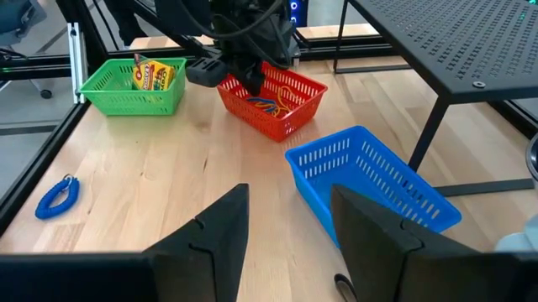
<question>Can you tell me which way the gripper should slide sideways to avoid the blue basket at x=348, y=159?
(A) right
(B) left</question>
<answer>(B)</answer>
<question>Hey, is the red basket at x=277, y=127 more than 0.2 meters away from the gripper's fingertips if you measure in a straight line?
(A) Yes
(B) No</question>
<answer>(A)</answer>
